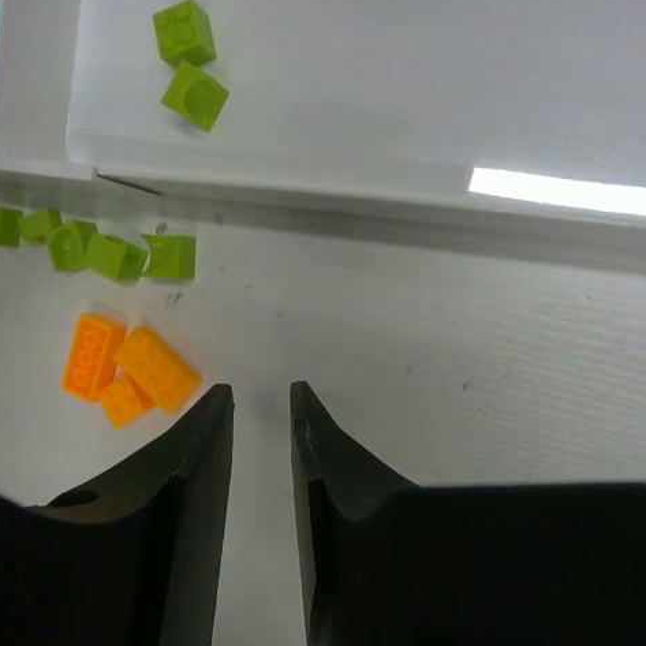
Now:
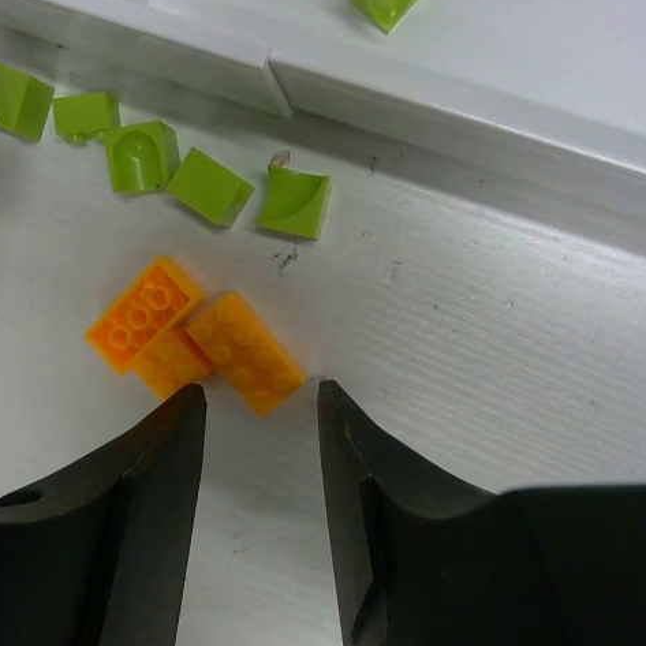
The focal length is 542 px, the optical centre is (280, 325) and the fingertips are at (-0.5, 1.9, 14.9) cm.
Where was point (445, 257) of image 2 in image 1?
[279, 276]
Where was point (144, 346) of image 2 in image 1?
[93, 378]
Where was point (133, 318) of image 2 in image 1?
[82, 359]
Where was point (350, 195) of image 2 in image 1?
[208, 245]
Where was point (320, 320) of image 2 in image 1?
[205, 337]
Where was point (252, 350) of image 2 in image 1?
[163, 367]
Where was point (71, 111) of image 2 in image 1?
[28, 224]
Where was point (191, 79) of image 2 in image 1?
[97, 189]
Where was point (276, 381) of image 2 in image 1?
[176, 386]
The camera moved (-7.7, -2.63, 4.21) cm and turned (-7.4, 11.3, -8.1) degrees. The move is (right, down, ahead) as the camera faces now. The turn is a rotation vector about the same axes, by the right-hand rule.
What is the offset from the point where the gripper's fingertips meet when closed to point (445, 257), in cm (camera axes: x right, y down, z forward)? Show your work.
Match in image 1: (279, 276)
Lens distortion: small
Without the rotation = (279, 276) rotated by (7.4, -11.3, 8.1) degrees = (182, 195)
Shift in x = 182 − 445 = -263 px
Pixels from centre = 182 − 280 = -98 px
Depth = (focal length × move right − pixels from centre × move ahead) ÷ shift = (542 × (-7.7) − (-98) × 4.21) ÷ (-263) = (-4173.4 − (-412.58)) ÷ (-263) = -3760.82 ÷ (-263) = 14.3 cm
Right of the camera = (x − centre x) × depth ÷ focal length = (445 − 280) × 14.3 ÷ 542 = 4.4 cm
Down from the camera = (y − centre y) × depth ÷ focal length = (257 − 325) × 14.3 ÷ 542 = -1.8 cm
Offset = (right, down, depth) − fingertips = (4.4, -1.8, 14.3) − (-0.5, 1.9, 14.9) = (4.9, -3.7, -0.6) cm
If I closed now, would that point be between the fingertips? no
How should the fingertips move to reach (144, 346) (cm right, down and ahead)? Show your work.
Match in image 1: (93, 378)
Lens distortion: small
Without the rotation = (93, 378) rotated by (7.4, -11.3, 8.1) degrees = (-38, 272)
Shift in x = -38 − 144 = -182 px
Pixels from centre = -38 − 280 = -318 px
Depth = (focal length × move right − pixels from centre × move ahead) ÷ shift = (542 × (-7.7) − (-318) × 4.21) ÷ (-182) = (-4173.4 − (-1338.78)) ÷ (-182) = -2834.62 ÷ (-182) = 15.6 cm
Right of the camera = (x − centre x) × depth ÷ focal length = (144 − 280) × 15.6 ÷ 542 = -3.9 cm
Down from the camera = (y − centre y) × depth ÷ focal length = (346 − 325) × 15.6 ÷ 542 = 0.6 cm
Offset = (right, down, depth) − fingertips = (-3.9, 0.6, 15.6) − (-0.5, 1.9, 14.9) = (-3.4, -1.3, 0.7) cm
If I closed now, would that point be between the fingertips? maybe
